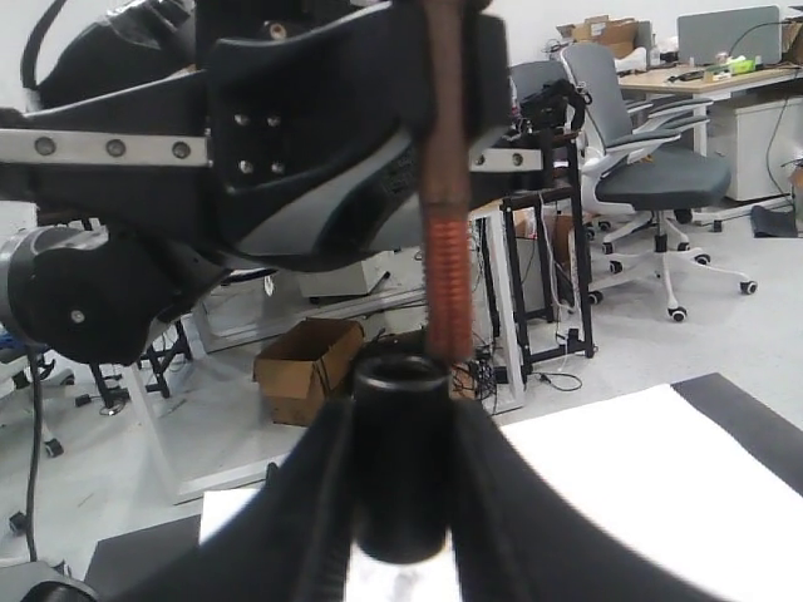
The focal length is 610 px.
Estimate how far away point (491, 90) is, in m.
0.113
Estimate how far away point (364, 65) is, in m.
0.121
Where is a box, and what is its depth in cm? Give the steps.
Position in the image: (305, 366)
Endpoints: (271, 408), (337, 320)
Apparent size = sqrt((337 - 271)^2 + (408 - 320)^2) = 110 px
Physical size ≈ 41.5 cm
Depth = focal length * physical size / apparent size = 610 * 41.5 / 110 = 230.1 cm
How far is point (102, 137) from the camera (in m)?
0.153
